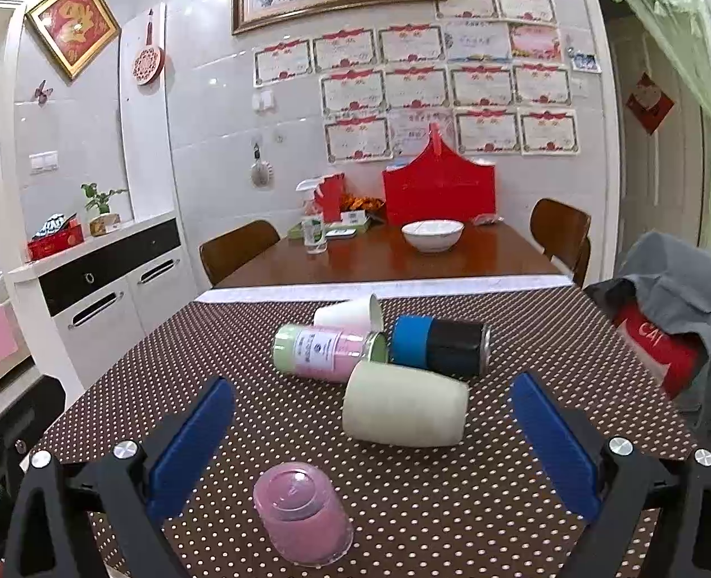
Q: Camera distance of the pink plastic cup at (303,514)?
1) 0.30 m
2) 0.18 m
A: 2
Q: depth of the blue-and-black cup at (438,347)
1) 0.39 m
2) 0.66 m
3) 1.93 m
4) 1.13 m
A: 1
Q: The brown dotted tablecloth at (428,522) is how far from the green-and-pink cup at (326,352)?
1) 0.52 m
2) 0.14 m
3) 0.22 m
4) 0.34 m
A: 3
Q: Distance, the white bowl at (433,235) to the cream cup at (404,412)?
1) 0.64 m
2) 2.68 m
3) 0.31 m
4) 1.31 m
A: 1
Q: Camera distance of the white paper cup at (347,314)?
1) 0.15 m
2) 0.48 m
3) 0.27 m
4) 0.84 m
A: 2
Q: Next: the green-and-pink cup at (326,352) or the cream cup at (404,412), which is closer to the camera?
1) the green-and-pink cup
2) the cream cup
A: 2
